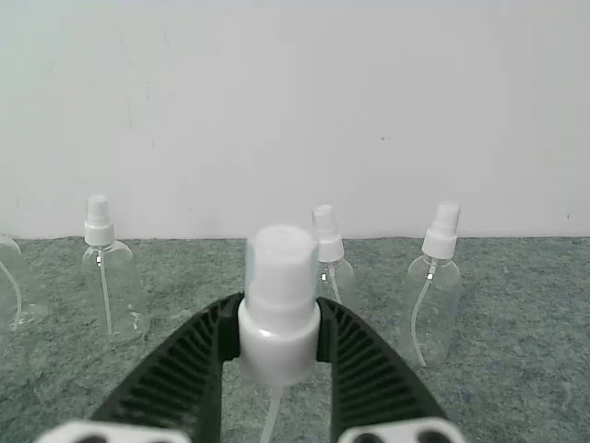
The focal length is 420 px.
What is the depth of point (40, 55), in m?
0.414
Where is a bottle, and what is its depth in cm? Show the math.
Position in the image: (433, 279)
Opposite edges: (405, 281), (459, 286)
Span in pixels = √((459 - 405)² + (286 - 281)²) = 54 px
Physical span ≈ 3.6 cm
Distance from the camera = focal length · physical span / span in pixels = 420 · 3.6 / 54 = 28.0 cm
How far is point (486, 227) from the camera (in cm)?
46.5
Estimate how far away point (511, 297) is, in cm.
37.0
